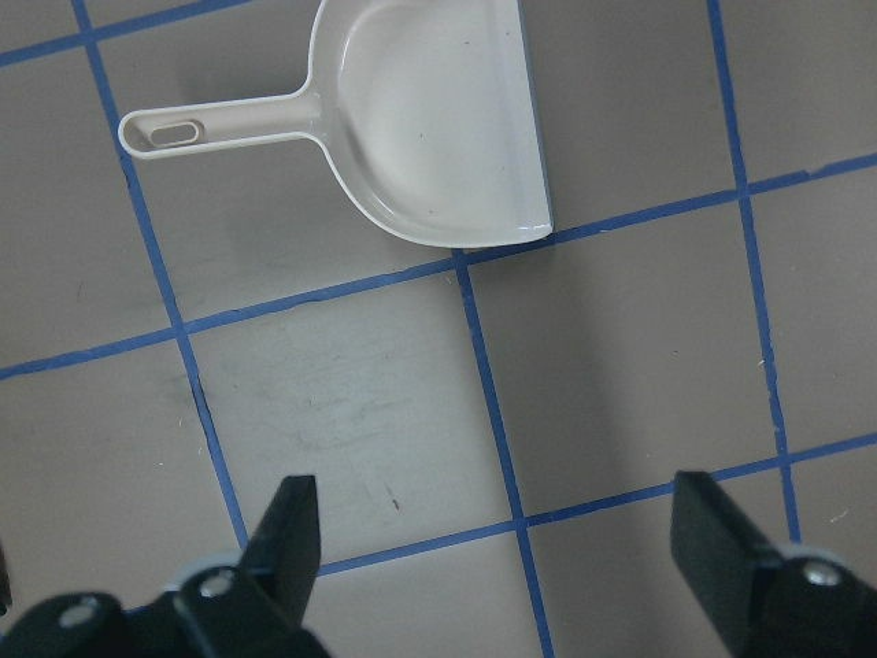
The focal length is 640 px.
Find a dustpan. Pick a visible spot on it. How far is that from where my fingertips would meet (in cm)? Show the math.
Where the fingertips would meet: at (495, 483), depth ≈ 15.9 cm
Dustpan: at (415, 96), depth ≈ 50.3 cm
Ahead = object depth − fingertip depth = 50.3 − 15.9 = 34.4 cm
Right of the fingertips ≈ -3.8 cm
Down from the fingertips ≈ -22.0 cm
Straight-line distance = √(ahead² + right² + down²) = √(34.4² + (-3.8)² + (-22.0)²) = 41.0 cm
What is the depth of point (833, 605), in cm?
9.0
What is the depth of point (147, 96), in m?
0.500
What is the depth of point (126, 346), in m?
0.529
